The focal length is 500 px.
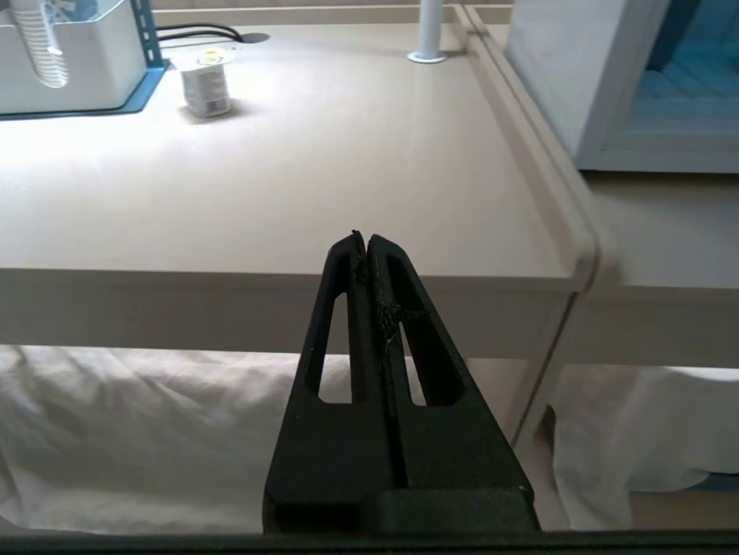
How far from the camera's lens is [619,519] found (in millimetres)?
735

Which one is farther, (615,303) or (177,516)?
(177,516)

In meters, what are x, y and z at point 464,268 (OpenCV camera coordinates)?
(0.069, -0.007, 0.383)

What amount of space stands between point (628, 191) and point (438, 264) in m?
0.210

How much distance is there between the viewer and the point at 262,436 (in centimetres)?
68.5

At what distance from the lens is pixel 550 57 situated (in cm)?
53.2

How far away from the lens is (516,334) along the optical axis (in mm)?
426

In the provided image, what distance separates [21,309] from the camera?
0.399 metres

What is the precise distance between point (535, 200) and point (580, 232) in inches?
3.21

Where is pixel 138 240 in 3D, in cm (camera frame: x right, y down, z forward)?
(-19.1, -3.1, 40.0)

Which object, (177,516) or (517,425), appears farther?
(177,516)

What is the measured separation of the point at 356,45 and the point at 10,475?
853 mm

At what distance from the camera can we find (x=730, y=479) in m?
0.778

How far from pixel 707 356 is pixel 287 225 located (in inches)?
14.33

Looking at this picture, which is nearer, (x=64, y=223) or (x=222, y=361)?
(x=64, y=223)

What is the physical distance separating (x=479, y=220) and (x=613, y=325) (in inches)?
5.25

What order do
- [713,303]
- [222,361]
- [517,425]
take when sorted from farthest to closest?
[222,361] > [517,425] > [713,303]

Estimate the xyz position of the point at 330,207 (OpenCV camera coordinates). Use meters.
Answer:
(-0.035, -0.061, 0.440)

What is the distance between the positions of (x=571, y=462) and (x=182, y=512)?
0.571 meters

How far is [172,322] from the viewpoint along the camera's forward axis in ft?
1.339

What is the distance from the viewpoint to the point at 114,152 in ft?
1.688

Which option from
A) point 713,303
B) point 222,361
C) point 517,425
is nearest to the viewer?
point 713,303

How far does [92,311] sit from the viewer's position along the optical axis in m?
0.399
